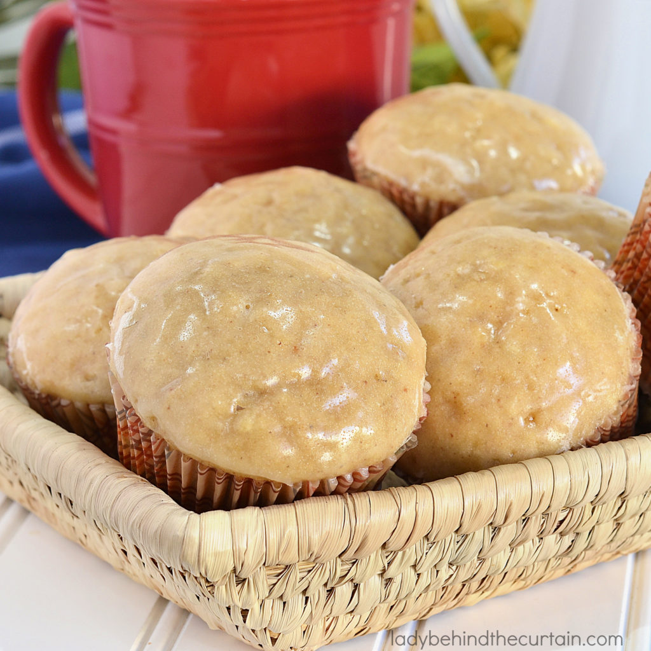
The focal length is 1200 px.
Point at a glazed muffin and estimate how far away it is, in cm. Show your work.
Position in the image: (263, 374)
Edge pixels: (109, 360), (424, 386)
Span in pixels = sqrt((424 - 109)^2 + (386 - 360)^2) = 316 px
Actual span ≈ 7.0 cm
Distance = focal length * actual span / span in pixels = 1200 * 7.0 / 316 = 26.6 cm
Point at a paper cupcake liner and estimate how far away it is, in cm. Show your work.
Position in the image: (216, 480)
Edge pixels: (119, 454), (377, 483)
Span in pixels = sqrt((377 - 119)^2 + (483 - 454)^2) = 260 px
Actual span ≈ 5.8 cm
Distance = focal length * actual span / span in pixels = 1200 * 5.8 / 260 = 26.8 cm
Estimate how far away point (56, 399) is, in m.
0.312
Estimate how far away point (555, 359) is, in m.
0.290
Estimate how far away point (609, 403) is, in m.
0.293
